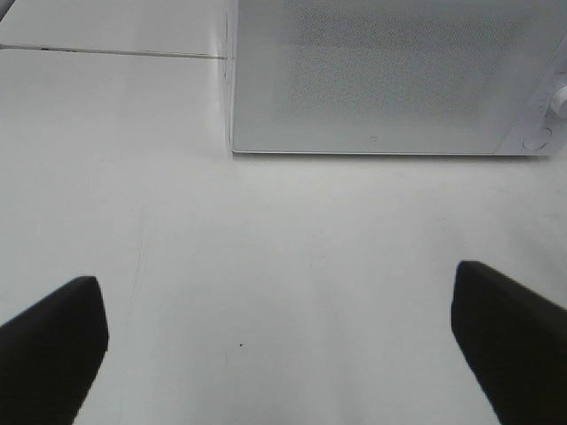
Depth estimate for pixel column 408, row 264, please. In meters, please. 0.444m
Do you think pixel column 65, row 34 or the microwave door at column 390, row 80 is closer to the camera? The microwave door at column 390, row 80
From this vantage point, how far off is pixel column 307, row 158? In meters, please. 0.542m
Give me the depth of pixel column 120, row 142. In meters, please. 0.544m
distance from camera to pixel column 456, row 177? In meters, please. 0.536m
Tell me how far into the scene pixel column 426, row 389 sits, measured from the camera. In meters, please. 0.358m
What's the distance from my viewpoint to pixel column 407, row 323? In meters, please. 0.397m
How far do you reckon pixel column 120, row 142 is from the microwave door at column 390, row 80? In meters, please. 0.330m
